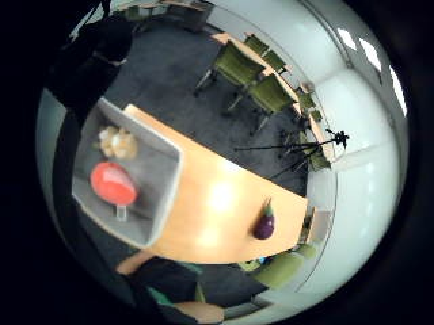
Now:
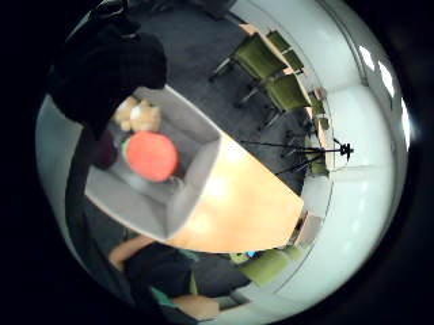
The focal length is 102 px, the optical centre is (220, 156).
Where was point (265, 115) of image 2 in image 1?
[255, 120]
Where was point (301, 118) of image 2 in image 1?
[293, 115]
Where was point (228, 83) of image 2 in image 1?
[213, 94]
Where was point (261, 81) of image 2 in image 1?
[244, 87]
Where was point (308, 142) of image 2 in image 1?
[303, 138]
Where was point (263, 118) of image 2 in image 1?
[254, 122]
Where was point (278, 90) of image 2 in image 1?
[262, 92]
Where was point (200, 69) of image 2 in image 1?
[184, 85]
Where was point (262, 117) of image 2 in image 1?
[252, 121]
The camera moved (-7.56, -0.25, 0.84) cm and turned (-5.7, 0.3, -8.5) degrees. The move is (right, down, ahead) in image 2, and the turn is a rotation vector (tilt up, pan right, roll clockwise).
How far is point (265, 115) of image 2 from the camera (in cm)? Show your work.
Match in image 1: (255, 120)
Lens distortion: small
With the camera's turn undone = (255, 120) rotated by (5.7, -0.3, 8.5) degrees = (262, 114)
Parallax in x = 262 - 265 = -3 px, too small to triangulate
Depth: about 161.5 cm
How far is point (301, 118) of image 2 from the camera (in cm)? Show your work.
Match in image 1: (293, 115)
Lens distortion: too large to triangulate
Depth: about 249.6 cm
